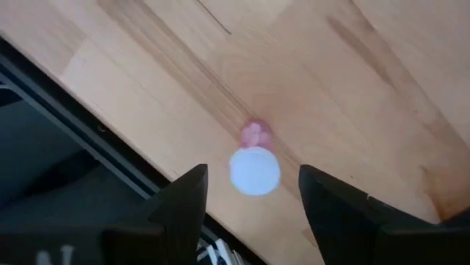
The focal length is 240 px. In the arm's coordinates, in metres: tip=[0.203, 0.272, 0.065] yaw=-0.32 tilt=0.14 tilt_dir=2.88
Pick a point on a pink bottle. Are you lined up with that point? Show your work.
Pink bottle: at (254, 163)
Spot straight below the gripper: (259, 160)
Error right in the picture ≈ -0.002 m
Error up in the picture ≈ -0.003 m
Picture right, in the arm's axes = (cos(yaw), sin(yaw)) = (cos(-0.32), sin(-0.32)) = (0.949, -0.315)
Picture up, in the arm's axes = (-sin(yaw), cos(yaw)) = (0.315, 0.949)
Move = error right × picture right + error up × picture up = -0.002 × (0.949, -0.315) + (-0.003) × (0.315, 0.949) = (-0.003, -0.002) m
Goal = tip + move = (0.203, 0.272) + (-0.003, -0.002) = (0.200, 0.270) m
Distance to move = √((-0.003)² + (-0.002)²) = 0.004 m
Lined up (within 0.02 m)? 0.004 < 0.02, so yes
